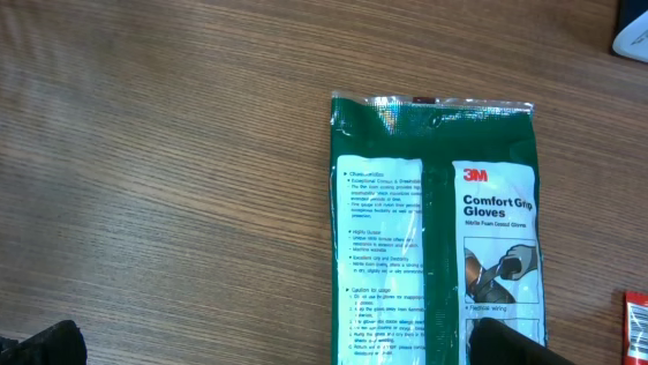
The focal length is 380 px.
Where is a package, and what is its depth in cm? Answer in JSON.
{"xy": [436, 248], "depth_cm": 22.2}
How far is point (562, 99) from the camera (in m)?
0.255
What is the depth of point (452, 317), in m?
0.216
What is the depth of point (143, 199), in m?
0.233
